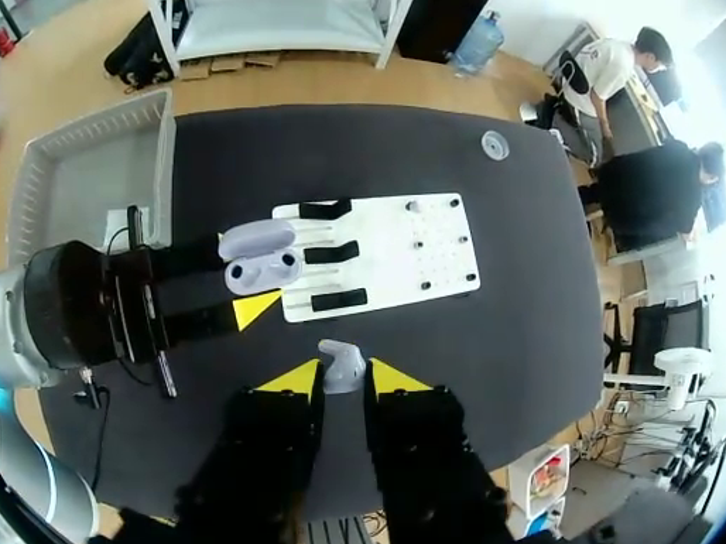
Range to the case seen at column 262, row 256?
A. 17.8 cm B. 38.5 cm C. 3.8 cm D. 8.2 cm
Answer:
A.
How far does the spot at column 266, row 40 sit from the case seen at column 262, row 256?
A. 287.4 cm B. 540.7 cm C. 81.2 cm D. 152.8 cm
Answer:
D.
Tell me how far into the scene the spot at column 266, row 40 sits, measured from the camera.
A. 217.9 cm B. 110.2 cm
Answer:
B.
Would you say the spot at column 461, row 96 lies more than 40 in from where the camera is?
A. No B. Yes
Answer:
B.
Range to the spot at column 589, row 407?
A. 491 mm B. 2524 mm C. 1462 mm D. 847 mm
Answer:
A.
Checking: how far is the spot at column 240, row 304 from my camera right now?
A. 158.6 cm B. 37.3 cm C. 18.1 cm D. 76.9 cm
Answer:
C.
